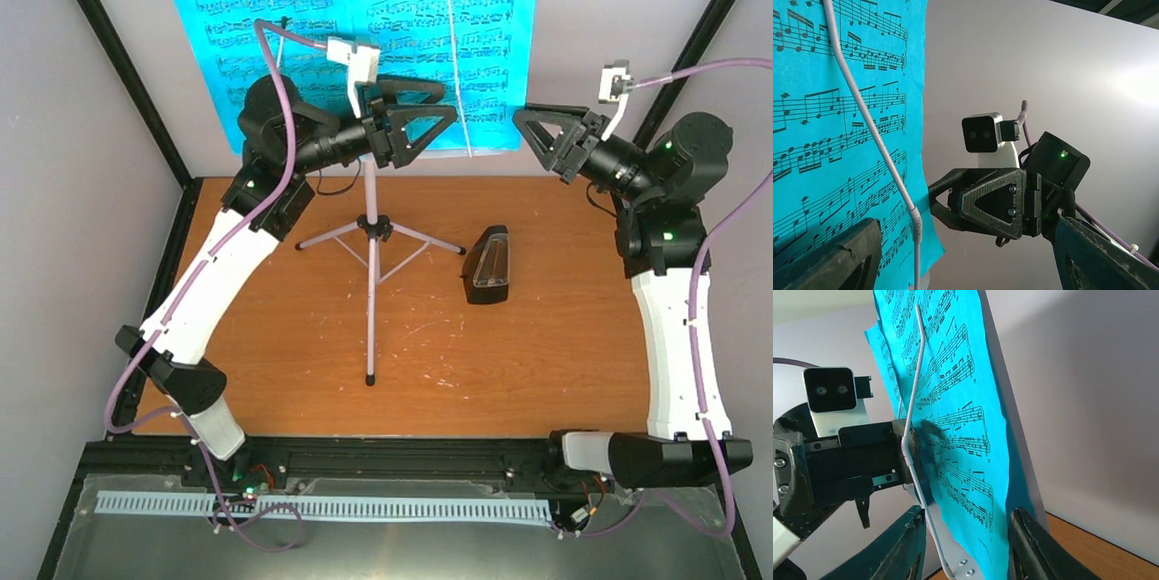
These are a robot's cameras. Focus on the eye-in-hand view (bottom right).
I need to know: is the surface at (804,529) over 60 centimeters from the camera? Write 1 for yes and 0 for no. 0
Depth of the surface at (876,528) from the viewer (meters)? I'd say 0.823 meters.
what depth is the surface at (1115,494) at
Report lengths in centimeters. Maybe 60.7 centimeters.
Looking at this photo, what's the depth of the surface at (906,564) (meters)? Approximately 0.077 meters.
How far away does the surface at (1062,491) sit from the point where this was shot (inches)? Around 31.3 inches.
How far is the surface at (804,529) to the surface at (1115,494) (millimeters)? About 674 millimeters, straight-line.
